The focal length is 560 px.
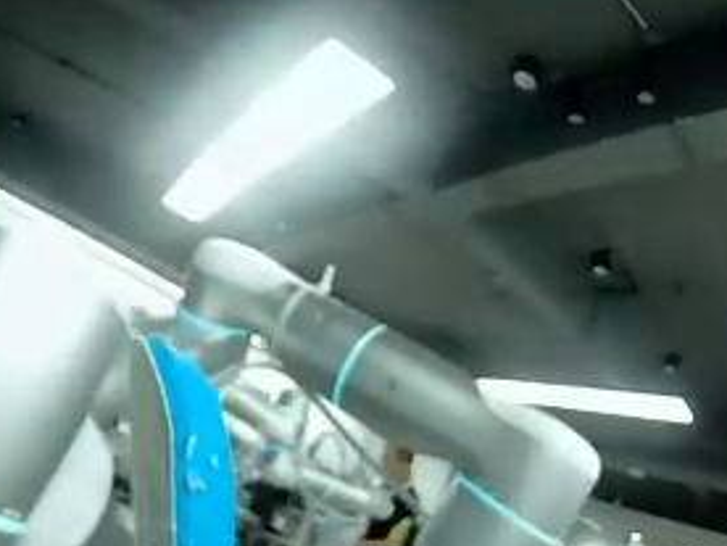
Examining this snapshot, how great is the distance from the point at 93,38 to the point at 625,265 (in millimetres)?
2875

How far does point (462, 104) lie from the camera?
224.8 cm

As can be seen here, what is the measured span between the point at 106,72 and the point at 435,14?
1.729 m

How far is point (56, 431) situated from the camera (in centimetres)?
17.7

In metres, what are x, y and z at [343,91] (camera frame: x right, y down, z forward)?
(-0.035, -0.566, 1.691)

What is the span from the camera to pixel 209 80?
251.1 cm

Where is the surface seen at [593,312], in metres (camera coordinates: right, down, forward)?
(1.393, 0.177, 3.131)

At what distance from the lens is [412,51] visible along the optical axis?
82.15 inches

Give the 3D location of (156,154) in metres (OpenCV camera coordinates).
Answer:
(-1.197, -0.742, 3.147)

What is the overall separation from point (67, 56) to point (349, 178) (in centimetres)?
162.5

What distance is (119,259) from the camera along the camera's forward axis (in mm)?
4178

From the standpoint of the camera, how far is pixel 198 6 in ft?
6.956

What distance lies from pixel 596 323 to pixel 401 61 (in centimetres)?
196.5

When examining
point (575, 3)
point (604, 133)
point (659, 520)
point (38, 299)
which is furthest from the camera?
point (659, 520)

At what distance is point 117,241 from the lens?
4.351m

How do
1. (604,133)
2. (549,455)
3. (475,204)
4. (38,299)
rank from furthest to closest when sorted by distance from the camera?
(475,204), (604,133), (549,455), (38,299)

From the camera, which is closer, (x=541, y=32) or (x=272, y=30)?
(x=541, y=32)

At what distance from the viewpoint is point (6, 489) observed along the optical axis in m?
0.156

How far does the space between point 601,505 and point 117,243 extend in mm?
4898

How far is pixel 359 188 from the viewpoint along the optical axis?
2.953m

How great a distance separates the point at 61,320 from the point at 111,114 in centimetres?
317.1

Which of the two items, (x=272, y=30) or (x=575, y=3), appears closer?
(x=575, y=3)

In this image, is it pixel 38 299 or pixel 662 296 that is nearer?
pixel 38 299
